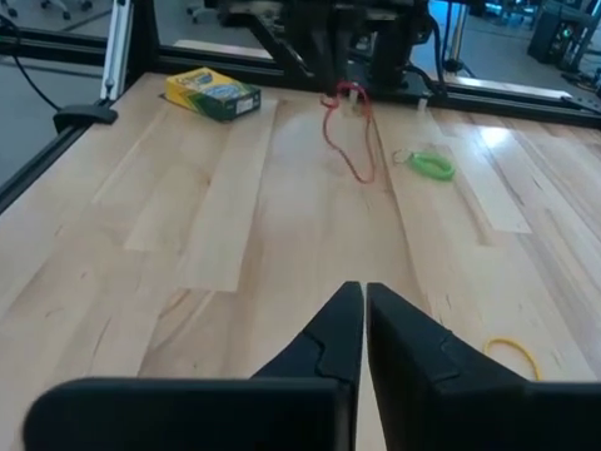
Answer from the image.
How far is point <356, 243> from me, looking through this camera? Somewhere near 34.8cm.
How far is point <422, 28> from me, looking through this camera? Somewhere near 55.7cm.
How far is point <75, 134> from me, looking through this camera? Somewhere near 45.0cm.
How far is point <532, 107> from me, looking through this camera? Somewhere near 63.1cm.
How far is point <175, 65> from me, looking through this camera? Somewhere near 60.9cm.
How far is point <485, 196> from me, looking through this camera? Somewhere near 43.1cm.
